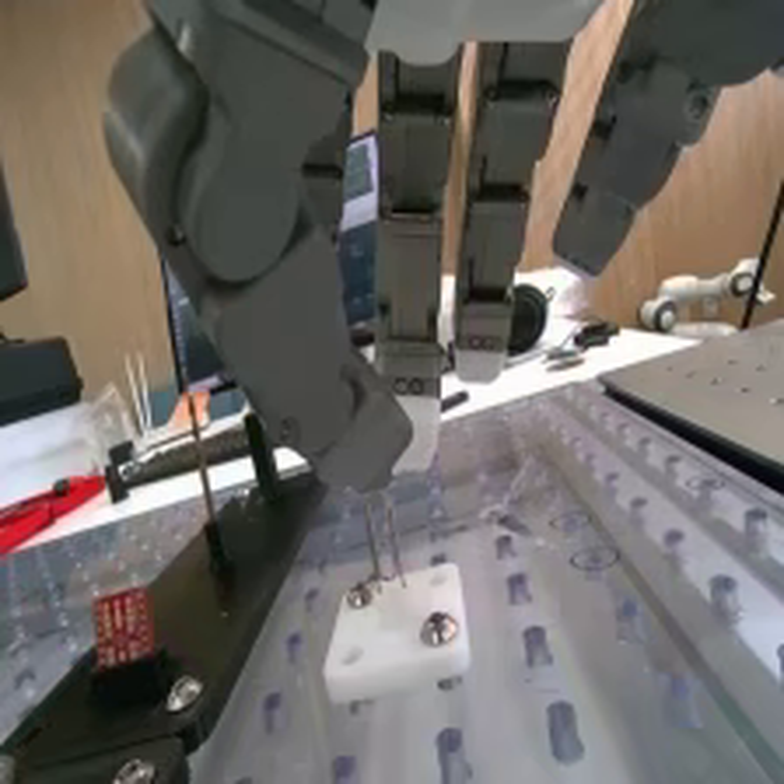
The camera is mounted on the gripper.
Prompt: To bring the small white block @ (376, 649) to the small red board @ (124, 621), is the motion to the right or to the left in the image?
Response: left

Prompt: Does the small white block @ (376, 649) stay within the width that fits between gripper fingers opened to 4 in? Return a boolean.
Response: True

